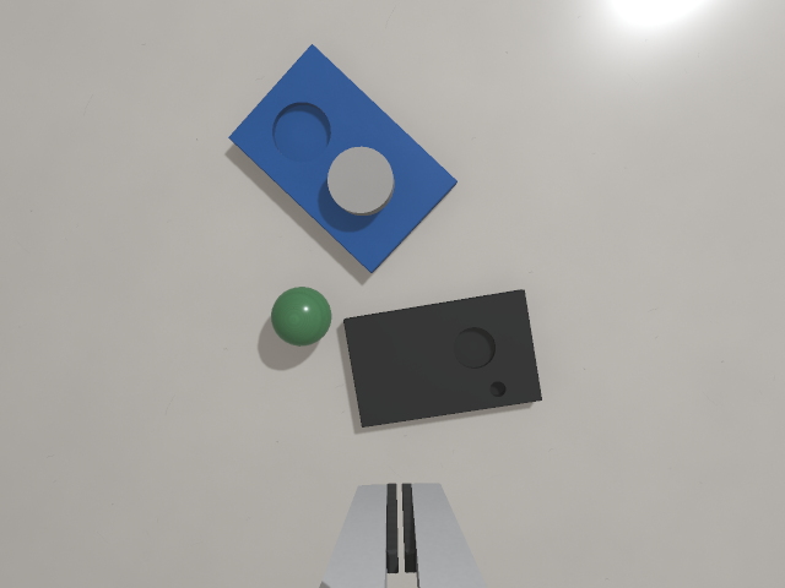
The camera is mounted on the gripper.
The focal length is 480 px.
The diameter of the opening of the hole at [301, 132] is 31 millimetres.
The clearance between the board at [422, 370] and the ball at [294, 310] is 6 millimetres.
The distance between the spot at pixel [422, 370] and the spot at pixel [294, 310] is 73 millimetres.
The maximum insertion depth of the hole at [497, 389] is 5 millimetres.
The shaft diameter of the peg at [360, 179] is 32 millimetres.
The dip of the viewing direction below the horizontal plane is 86°.
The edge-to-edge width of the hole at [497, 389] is 8 millimetres.
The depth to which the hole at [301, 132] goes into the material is 5 millimetres.
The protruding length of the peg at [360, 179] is 12 millimetres.
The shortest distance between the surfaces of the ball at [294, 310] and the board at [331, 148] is 25 millimetres.
